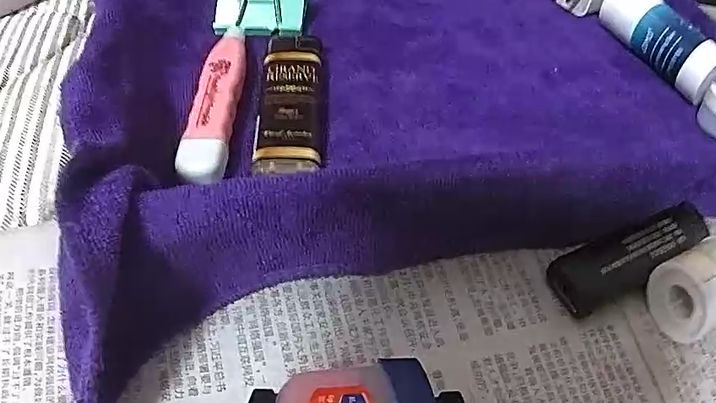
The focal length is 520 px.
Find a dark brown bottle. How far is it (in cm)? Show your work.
Position in the image: (290, 108)
Edge pixels: (259, 103), (326, 109)
Apparent size = √((326 - 259)² + (109 - 103)²) = 67 px
True size ≈ 2.5 cm
Distance = focal length × true size / apparent size = 520 × 2.5 / 67 = 19.4 cm
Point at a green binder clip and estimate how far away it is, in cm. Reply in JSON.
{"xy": [261, 6], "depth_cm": 21.2}
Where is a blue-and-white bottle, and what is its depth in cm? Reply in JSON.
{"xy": [664, 41], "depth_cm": 21.7}
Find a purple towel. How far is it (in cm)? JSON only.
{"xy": [449, 93], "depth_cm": 20.5}
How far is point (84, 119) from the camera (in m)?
0.137
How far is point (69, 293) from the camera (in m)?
0.107
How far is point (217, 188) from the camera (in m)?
0.125
